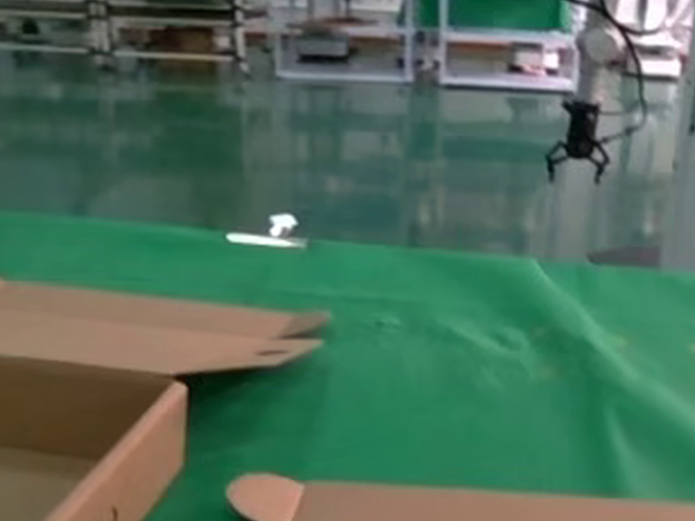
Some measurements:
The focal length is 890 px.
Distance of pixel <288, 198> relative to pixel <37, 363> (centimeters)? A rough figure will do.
305 centimeters.
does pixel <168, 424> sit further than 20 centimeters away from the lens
Yes.
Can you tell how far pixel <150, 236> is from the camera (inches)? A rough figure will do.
34 inches.
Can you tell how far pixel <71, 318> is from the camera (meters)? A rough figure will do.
0.67 meters.
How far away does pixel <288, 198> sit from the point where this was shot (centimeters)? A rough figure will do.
354 centimeters.
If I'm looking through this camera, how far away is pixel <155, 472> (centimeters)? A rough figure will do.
46 centimeters.
